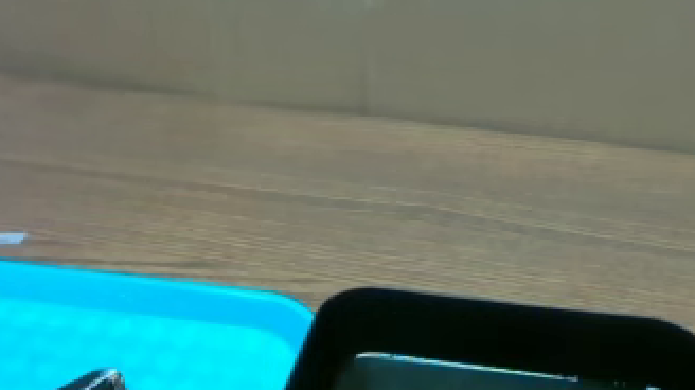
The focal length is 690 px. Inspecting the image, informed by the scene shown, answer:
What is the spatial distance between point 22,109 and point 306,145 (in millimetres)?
270

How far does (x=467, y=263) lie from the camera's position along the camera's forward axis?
1.445 ft

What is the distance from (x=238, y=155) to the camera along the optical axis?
584 mm

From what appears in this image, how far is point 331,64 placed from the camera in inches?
25.22

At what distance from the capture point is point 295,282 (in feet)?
1.41

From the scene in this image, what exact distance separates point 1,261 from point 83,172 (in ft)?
0.43

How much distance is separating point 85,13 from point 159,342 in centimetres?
42.1

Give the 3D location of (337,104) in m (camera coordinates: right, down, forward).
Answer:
(-0.007, -0.086, 0.661)

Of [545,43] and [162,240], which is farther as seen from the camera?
[545,43]

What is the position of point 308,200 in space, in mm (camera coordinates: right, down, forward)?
(-26, 3, 518)

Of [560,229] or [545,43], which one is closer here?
[560,229]

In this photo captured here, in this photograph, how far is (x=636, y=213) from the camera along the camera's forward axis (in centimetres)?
48.8

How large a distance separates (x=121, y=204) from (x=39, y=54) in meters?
0.29

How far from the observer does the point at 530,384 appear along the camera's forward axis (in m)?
0.34

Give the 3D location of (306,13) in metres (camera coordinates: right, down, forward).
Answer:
(-0.035, -0.163, 0.623)

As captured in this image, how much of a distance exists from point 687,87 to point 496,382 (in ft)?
1.17

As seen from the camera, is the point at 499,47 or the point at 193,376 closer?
the point at 193,376

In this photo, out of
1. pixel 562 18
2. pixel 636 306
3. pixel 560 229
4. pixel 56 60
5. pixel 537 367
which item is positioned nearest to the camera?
pixel 537 367

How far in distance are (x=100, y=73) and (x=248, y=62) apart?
16.0cm

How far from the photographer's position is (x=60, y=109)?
67.2 cm

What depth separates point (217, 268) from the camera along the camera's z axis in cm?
44.5

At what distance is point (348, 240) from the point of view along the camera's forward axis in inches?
18.40

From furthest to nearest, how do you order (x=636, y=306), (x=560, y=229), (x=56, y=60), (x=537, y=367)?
(x=56, y=60) → (x=560, y=229) → (x=636, y=306) → (x=537, y=367)
